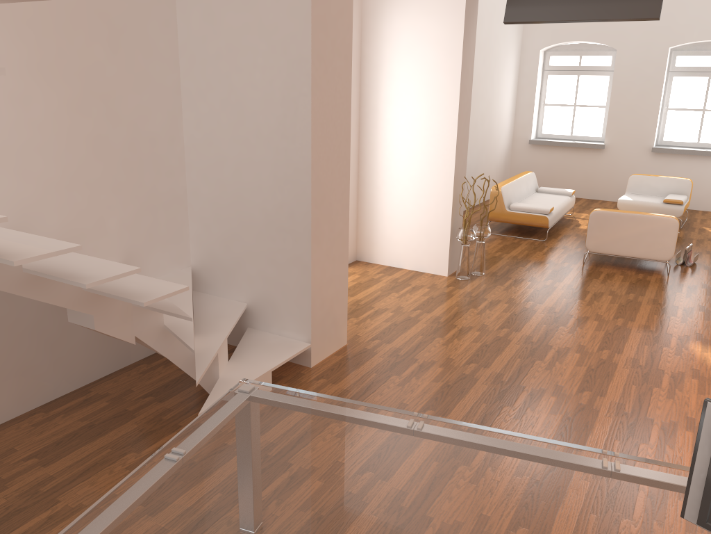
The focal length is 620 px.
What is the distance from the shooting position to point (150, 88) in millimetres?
4167

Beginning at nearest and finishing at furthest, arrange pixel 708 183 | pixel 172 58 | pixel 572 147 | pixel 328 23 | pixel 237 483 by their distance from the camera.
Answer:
pixel 237 483 < pixel 328 23 < pixel 172 58 < pixel 708 183 < pixel 572 147

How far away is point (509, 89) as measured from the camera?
11.1m

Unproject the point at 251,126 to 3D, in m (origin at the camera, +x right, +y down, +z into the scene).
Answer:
(-0.71, -0.95, 4.17)

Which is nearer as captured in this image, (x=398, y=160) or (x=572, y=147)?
(x=398, y=160)

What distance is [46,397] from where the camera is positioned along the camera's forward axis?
3852 mm

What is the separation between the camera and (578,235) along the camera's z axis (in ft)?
28.0

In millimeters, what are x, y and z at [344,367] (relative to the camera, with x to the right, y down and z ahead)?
(-82, 722, 4429)

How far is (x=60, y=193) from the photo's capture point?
12.2 feet

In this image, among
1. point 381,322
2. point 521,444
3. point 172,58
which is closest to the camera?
point 521,444

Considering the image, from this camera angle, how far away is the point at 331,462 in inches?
80.8

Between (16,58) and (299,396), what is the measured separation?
2.48 m

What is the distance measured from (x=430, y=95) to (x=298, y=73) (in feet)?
8.58

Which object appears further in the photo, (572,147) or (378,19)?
(572,147)

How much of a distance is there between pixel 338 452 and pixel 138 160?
9.34 ft

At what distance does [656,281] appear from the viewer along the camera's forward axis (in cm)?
655

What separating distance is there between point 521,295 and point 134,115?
12.7 ft

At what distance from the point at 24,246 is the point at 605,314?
4.76 m

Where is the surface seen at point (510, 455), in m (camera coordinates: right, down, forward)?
(0.53, 0.65, 2.12)

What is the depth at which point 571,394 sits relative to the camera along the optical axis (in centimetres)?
411

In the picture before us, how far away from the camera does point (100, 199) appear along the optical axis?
156 inches

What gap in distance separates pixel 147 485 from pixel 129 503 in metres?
0.09

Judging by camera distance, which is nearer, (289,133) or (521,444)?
(521,444)
